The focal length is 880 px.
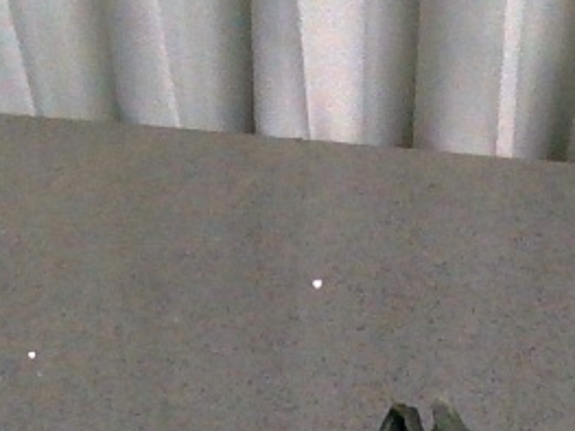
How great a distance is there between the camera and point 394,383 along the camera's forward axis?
46.2 centimetres

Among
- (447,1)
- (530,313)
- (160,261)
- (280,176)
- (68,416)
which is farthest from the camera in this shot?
(280,176)

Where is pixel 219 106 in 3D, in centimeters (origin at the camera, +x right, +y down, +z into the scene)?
(-5.5, -9.0, 73.2)

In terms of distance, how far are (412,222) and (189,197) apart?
168 millimetres

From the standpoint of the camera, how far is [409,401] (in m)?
0.449

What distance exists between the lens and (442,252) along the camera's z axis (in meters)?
0.578

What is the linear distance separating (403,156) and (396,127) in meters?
0.029

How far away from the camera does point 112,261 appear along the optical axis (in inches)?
22.84

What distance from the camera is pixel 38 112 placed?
772mm

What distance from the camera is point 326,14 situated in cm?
64.8

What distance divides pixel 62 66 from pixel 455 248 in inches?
14.26

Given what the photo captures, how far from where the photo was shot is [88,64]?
0.730 meters

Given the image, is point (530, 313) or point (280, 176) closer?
point (530, 313)

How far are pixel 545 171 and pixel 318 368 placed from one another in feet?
1.007

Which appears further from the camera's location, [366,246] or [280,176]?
[280,176]

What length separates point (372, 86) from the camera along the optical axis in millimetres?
697

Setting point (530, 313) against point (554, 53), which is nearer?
point (530, 313)

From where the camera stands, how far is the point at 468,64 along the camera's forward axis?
0.647m

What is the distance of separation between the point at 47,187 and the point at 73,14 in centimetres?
14.2

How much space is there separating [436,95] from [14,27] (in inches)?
13.35

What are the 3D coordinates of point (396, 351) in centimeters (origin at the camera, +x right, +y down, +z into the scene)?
(6.2, 7.6, 48.7)

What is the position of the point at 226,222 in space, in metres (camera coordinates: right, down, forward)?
(-0.042, 0.005, 0.622)

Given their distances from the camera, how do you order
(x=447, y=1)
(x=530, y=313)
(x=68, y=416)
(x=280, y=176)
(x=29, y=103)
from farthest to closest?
(x=29, y=103), (x=280, y=176), (x=447, y=1), (x=530, y=313), (x=68, y=416)
